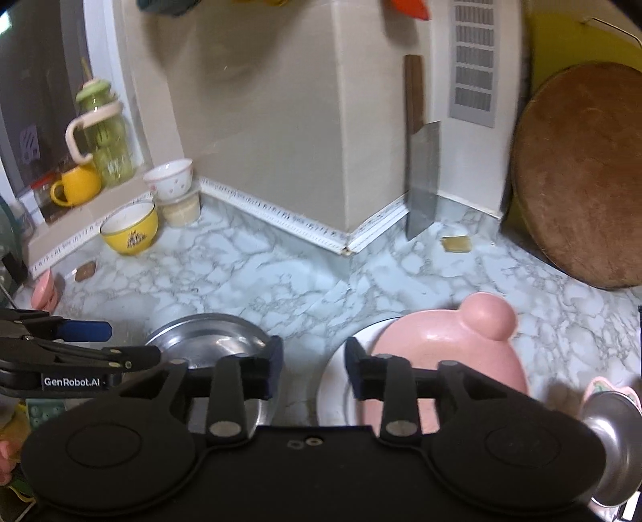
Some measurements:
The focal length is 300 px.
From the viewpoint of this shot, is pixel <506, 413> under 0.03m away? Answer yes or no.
no
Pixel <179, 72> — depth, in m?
I'd estimate 0.441m.
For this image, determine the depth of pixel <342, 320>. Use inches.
Somewhere near 14.6in.
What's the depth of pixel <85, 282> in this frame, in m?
0.477m or so.
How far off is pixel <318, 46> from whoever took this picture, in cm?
About 24.4cm.
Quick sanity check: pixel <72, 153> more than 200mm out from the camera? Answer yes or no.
yes
